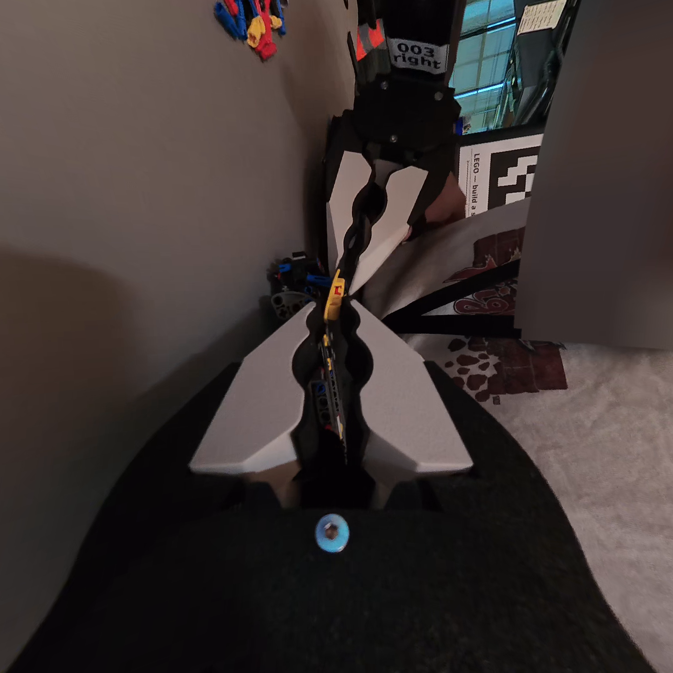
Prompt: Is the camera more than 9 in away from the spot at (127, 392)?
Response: No

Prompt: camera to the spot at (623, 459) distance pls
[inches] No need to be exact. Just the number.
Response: 6

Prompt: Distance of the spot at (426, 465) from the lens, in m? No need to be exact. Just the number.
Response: 0.06

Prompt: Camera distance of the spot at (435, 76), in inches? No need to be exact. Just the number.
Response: 8

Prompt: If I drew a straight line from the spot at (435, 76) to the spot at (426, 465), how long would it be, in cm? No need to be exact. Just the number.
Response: 26

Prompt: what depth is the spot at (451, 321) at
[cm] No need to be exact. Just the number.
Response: 21

